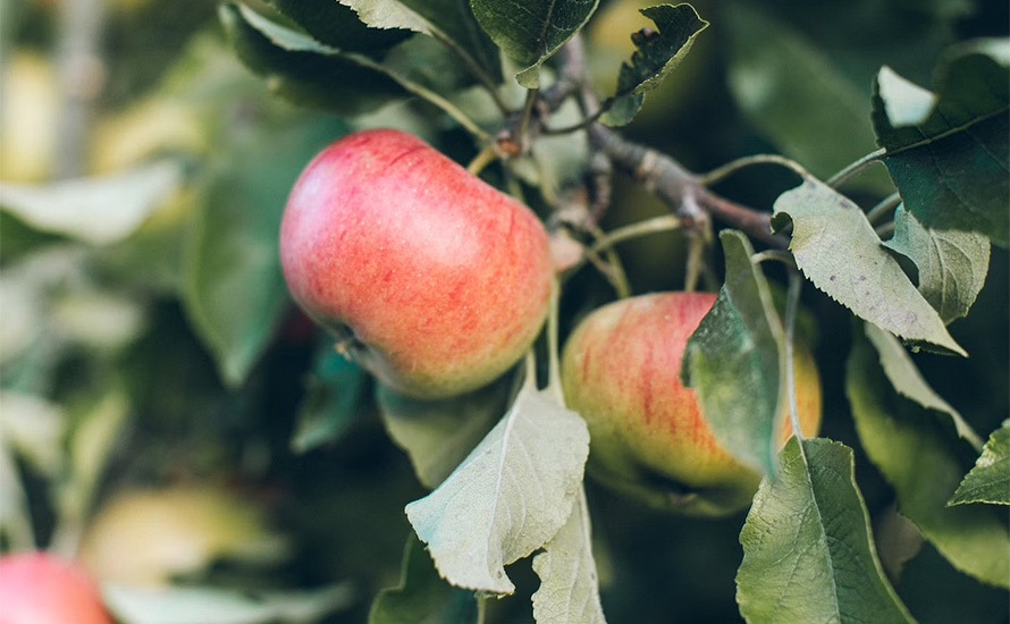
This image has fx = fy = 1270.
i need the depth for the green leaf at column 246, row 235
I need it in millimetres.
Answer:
Depth: 425 mm.
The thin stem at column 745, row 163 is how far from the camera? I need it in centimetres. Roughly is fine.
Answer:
35 cm from the camera.
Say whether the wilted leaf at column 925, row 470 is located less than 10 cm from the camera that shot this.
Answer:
No
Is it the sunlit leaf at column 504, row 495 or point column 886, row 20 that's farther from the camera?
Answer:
The farther one is point column 886, row 20.
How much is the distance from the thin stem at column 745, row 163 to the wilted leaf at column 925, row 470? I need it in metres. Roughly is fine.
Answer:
My estimate is 0.10 m.
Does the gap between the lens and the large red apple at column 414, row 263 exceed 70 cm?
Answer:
No
